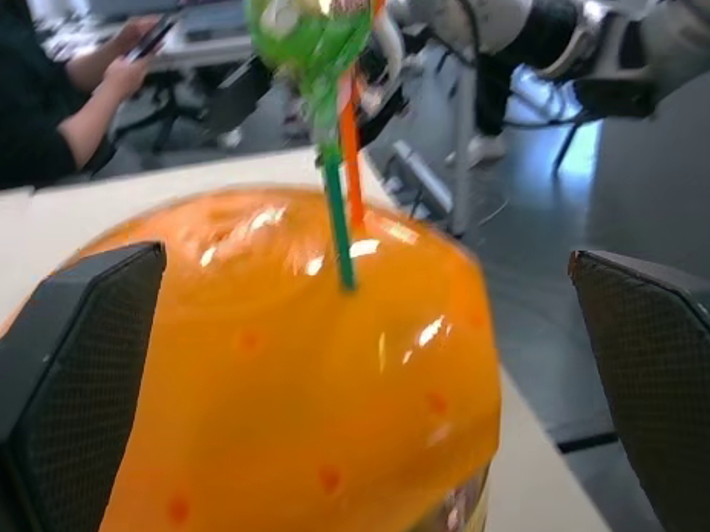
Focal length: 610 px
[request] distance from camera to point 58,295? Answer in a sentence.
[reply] Seen from the camera, point 58,295 lies at a depth of 7.2 centimetres.
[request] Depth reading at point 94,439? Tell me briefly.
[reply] Point 94,439 appears at a camera distance of 7.2 centimetres.
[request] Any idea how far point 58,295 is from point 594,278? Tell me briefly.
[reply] The 3D distance between point 58,295 and point 594,278 comes to 8.0 centimetres.
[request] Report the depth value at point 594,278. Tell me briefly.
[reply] Point 594,278 sits 10.0 centimetres from the camera.
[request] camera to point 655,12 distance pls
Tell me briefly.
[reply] The depth at point 655,12 is 39.3 centimetres.
